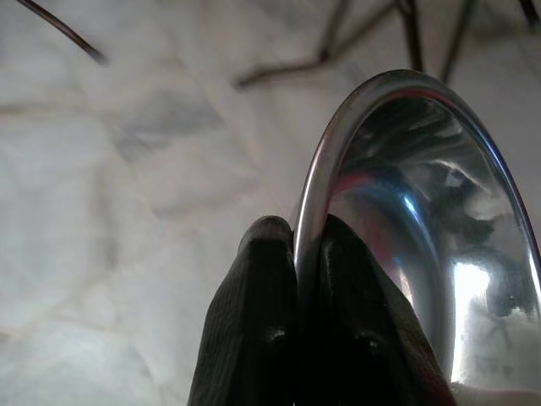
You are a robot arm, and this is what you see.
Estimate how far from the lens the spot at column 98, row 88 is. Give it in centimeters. 89.2
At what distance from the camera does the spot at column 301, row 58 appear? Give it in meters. 0.899
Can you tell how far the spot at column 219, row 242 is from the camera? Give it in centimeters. 77.5
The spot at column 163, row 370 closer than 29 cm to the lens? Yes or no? no
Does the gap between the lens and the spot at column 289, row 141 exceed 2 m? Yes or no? no
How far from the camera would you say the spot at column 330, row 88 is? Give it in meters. 0.871
